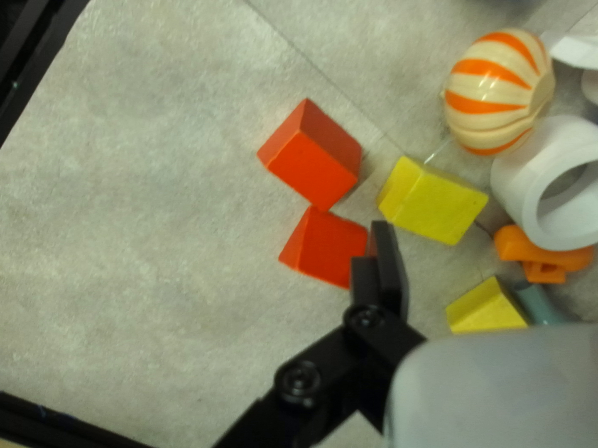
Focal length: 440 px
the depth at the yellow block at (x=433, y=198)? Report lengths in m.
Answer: Approximately 0.22m.
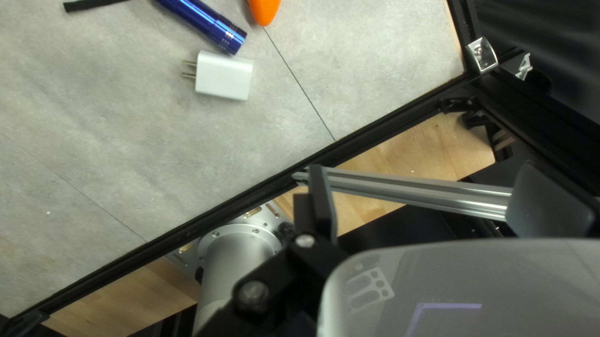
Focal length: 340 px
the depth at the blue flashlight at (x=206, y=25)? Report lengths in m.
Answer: Approximately 0.30m.
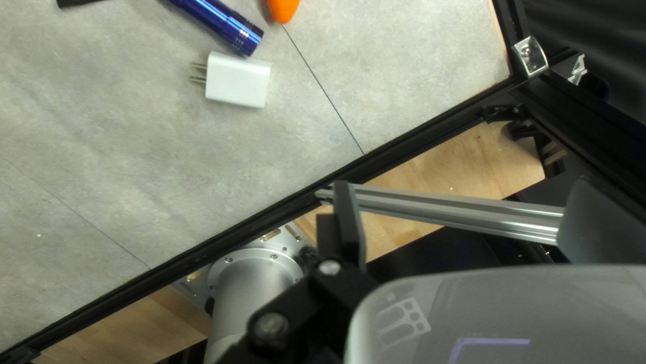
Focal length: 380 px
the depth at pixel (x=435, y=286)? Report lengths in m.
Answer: Approximately 0.08m.
